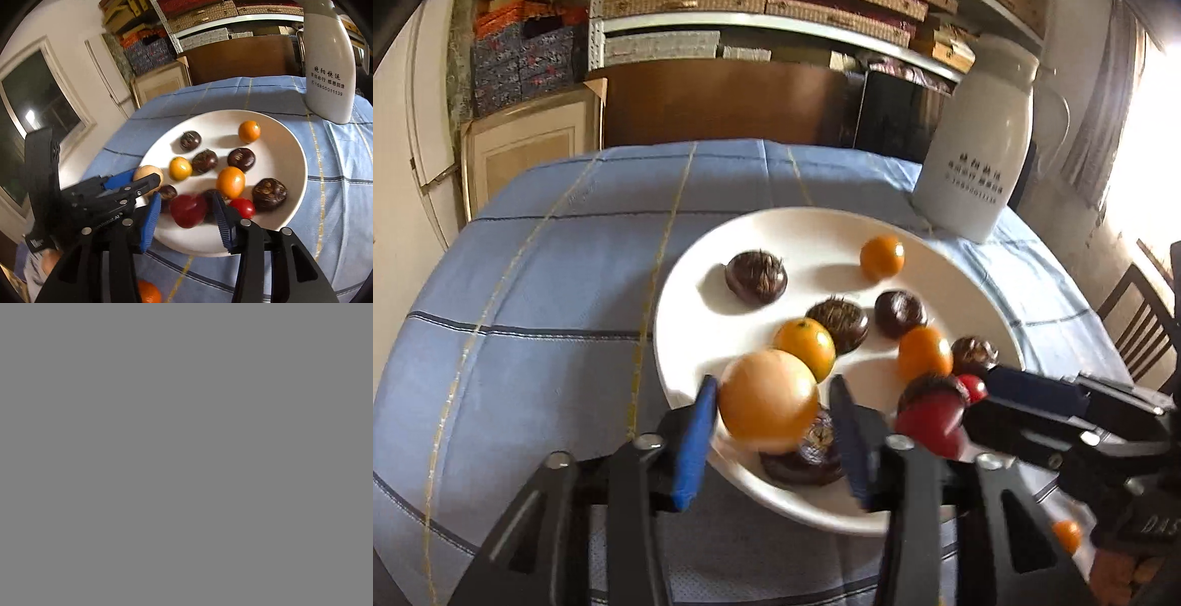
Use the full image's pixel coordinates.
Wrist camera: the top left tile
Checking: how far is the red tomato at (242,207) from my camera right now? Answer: Roughly 13.6 cm
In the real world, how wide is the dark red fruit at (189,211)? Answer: Roughly 3.9 cm
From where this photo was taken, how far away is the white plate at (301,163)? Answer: Roughly 13.9 cm
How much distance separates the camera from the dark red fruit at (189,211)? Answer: Roughly 13.6 cm
